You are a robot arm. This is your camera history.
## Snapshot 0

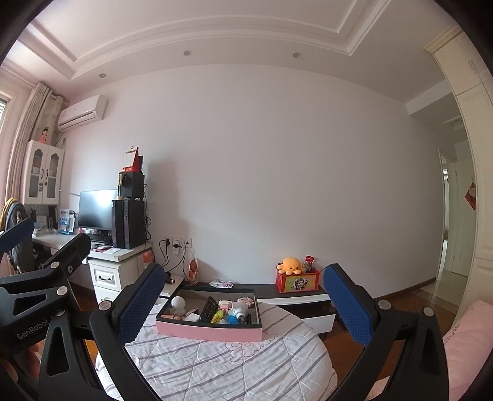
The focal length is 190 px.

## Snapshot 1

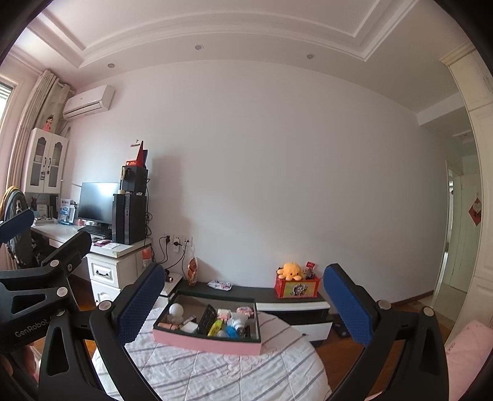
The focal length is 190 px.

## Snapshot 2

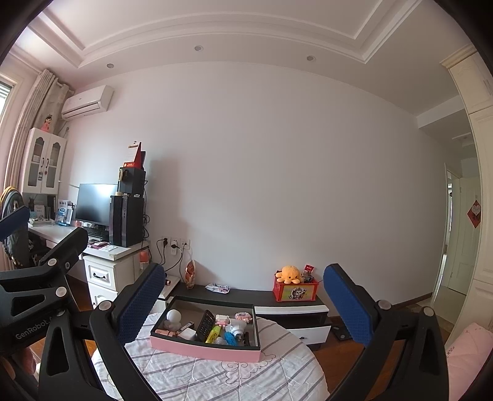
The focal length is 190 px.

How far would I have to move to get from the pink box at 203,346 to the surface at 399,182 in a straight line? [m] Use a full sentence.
The estimated distance from the surface at 399,182 to the pink box at 203,346 is 2.34m.
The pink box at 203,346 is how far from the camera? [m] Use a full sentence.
Along the camera's viewing axis, the pink box at 203,346 is 0.37m out.
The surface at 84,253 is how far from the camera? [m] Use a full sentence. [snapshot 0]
Seen from the camera, the surface at 84,253 lies at a depth of 0.10m.
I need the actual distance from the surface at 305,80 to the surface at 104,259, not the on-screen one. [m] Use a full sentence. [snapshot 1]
The 3D distance between the surface at 305,80 and the surface at 104,259 comes to 2.36m.
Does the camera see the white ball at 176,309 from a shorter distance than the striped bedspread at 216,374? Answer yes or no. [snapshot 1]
no
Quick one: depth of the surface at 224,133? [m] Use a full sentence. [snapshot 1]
The surface at 224,133 is at a depth of 1.55m.
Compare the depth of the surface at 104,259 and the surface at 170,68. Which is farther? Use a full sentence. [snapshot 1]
Of the surface at 104,259 and the surface at 170,68, the more remote from the camera is the surface at 170,68.
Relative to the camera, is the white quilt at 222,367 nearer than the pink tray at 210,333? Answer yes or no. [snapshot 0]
yes
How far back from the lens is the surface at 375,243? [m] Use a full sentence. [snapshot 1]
The depth at the surface at 375,243 is 1.59m.
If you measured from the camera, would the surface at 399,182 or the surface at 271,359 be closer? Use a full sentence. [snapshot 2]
Out of the surface at 399,182 and the surface at 271,359, closest to the camera is the surface at 271,359.
